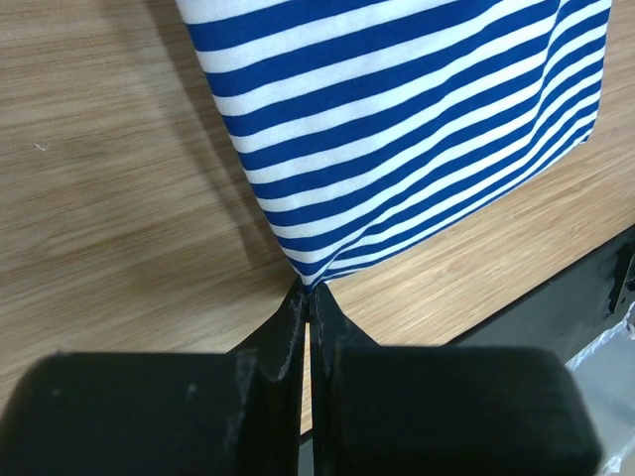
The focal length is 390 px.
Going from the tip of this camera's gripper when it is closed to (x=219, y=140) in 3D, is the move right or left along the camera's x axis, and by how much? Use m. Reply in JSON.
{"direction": "left", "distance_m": 0.026}

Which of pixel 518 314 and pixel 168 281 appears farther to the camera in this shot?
pixel 518 314

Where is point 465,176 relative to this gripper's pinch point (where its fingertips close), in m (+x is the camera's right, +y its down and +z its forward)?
(0.064, -0.045, 0.010)

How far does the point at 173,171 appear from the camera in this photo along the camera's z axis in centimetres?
11.1

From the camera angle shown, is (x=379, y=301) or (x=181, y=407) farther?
(x=379, y=301)

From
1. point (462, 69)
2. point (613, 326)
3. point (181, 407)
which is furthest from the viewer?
point (613, 326)

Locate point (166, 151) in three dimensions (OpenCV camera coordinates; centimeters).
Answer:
(-4.2, -2.5, 10.8)

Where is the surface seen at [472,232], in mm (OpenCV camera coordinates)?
(79, -4, 198)

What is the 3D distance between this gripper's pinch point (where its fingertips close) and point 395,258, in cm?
4.7

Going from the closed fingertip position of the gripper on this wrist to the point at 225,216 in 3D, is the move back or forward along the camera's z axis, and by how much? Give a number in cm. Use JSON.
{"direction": "back", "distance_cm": 2.4}

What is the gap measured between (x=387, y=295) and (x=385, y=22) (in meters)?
0.113

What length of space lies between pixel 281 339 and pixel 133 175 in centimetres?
6.1

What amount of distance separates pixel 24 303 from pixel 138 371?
0.096 m

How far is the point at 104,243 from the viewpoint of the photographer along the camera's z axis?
109mm

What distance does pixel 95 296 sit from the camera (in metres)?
0.113

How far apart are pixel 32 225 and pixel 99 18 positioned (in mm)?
53

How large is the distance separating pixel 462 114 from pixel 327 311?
0.302ft

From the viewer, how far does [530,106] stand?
158 millimetres

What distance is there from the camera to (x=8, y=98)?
87mm

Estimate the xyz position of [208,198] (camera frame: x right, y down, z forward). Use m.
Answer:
(-0.034, -0.013, 0.120)

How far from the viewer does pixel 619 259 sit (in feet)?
1.021

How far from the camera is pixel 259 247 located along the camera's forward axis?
136 millimetres

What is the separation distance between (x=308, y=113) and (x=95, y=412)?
9.8 cm

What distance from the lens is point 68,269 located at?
0.106 meters

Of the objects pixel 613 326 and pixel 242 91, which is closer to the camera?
pixel 242 91

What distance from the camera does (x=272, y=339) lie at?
0.087 metres

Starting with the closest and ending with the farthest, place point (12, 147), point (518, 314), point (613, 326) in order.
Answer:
point (12, 147), point (518, 314), point (613, 326)
